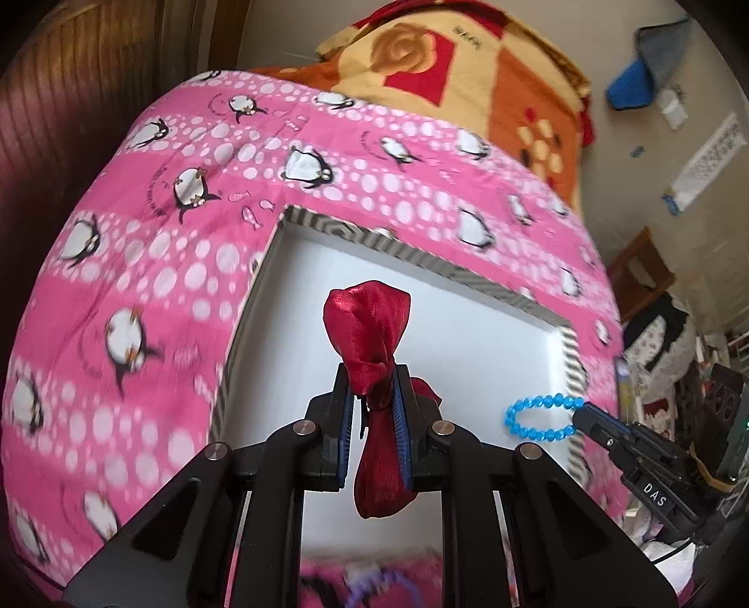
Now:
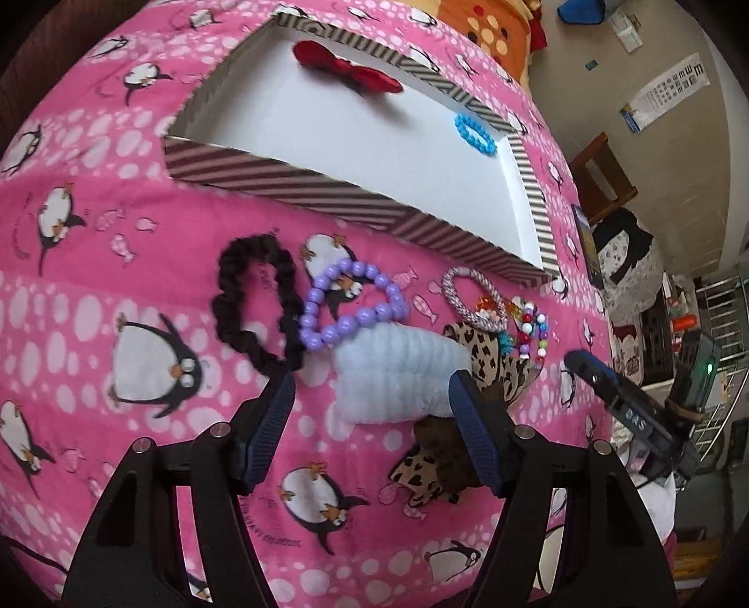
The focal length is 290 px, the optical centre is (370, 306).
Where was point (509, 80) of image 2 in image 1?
[564, 212]
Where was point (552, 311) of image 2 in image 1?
hidden
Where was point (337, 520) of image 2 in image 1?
out of view
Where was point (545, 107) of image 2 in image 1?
[590, 205]
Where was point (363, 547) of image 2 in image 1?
out of view
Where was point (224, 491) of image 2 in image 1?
on the gripper
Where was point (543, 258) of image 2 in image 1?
hidden
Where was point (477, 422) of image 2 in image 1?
on the gripper
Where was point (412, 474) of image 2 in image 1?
out of view
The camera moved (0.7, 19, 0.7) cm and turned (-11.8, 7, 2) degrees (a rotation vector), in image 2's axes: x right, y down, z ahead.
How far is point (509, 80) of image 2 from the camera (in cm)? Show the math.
In image 1: (564, 212)
Lens distortion: too large to triangulate
Estimated depth ≈ 38.4 cm
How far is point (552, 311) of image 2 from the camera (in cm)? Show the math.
In image 1: hidden, so can't triangulate
Estimated depth ≈ 28.8 cm
